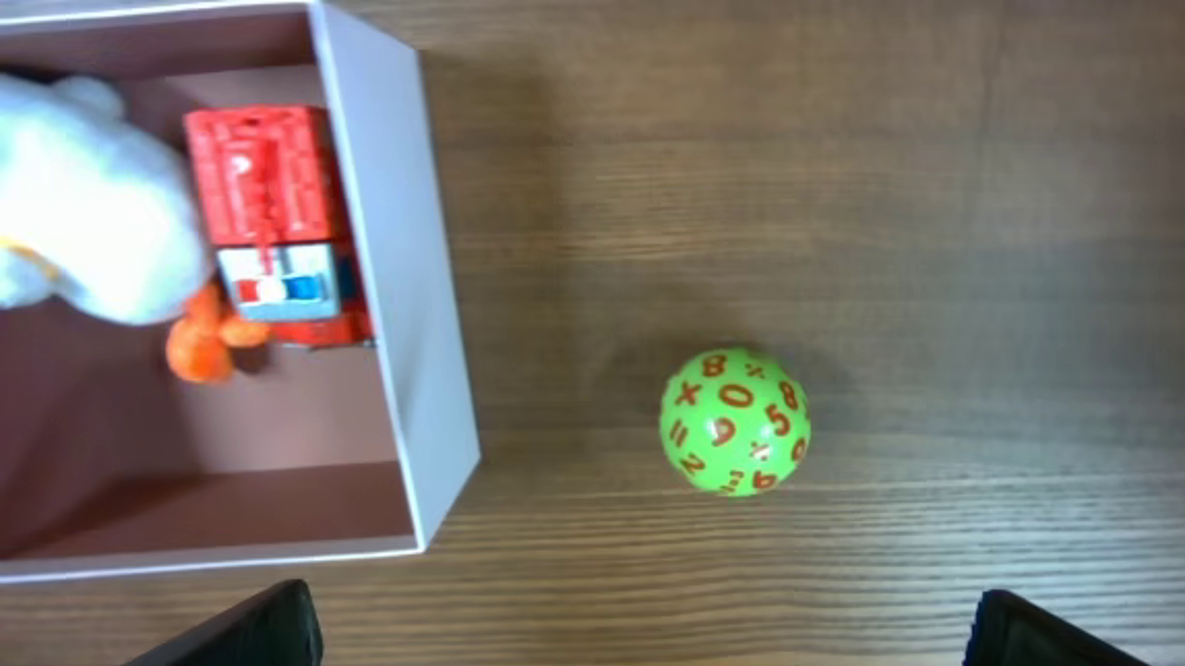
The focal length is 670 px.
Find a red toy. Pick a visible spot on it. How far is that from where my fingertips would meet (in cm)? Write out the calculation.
Where the fingertips would meet: pixel (654, 616), depth ≈ 9.5 cm
Red toy: pixel (259, 145), depth ≈ 23.1 cm
Ahead = object depth − fingertip depth = 23.1 − 9.5 = 13.6 cm
Right of the fingertips ≈ -13.7 cm
Down from the fingertips ≈ -11.3 cm
Total distance = √(ahead² + right² + down²) = √(13.6² + (-13.7)² + (-11.3)²) = 22.4 cm
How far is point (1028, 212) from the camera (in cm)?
30.9
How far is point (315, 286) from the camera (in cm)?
24.5
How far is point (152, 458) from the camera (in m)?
0.336
